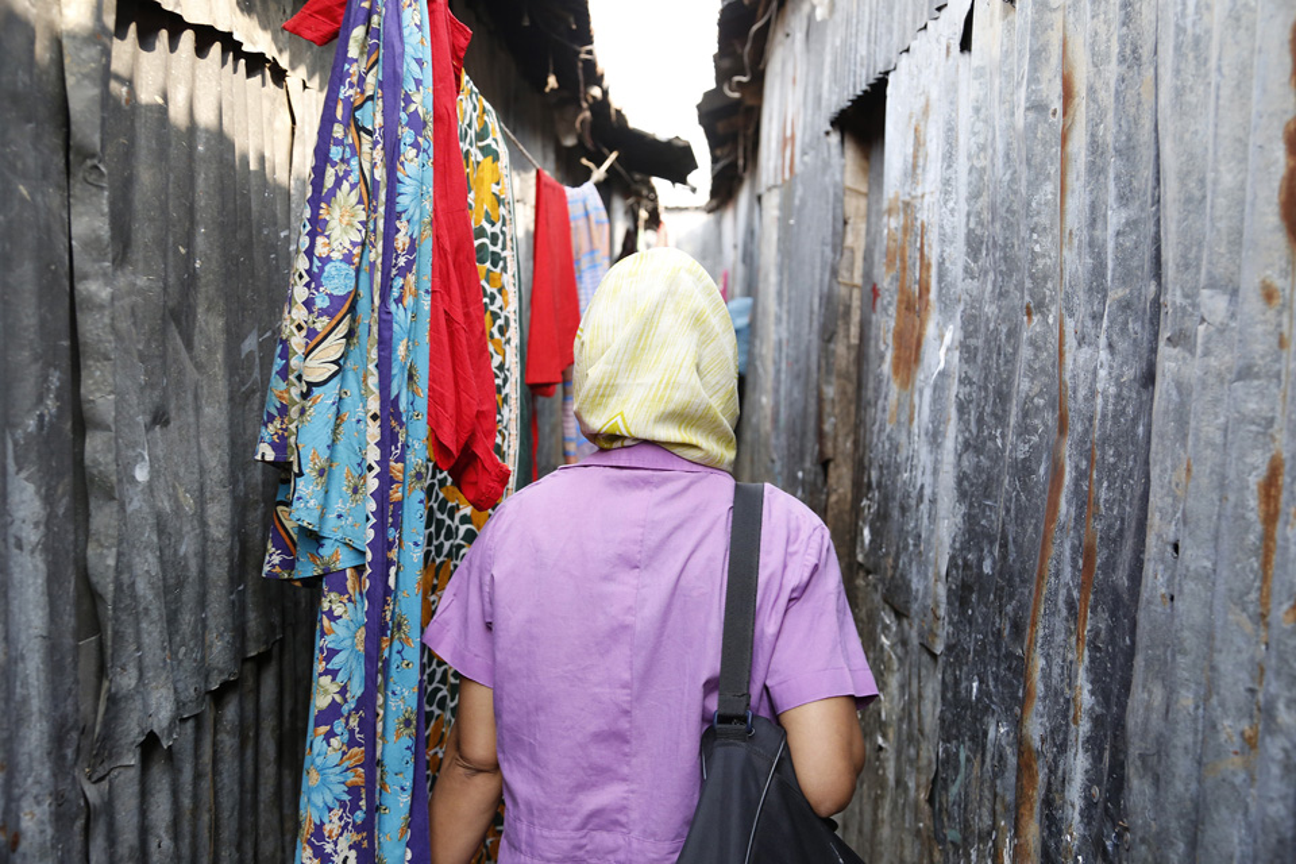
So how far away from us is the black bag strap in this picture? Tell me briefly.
I'd estimate 44.0 inches.

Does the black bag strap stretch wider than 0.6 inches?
yes

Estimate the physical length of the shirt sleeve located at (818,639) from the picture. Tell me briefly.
Roughly 8.1 inches.

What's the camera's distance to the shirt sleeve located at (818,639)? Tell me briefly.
44.4 inches or so.

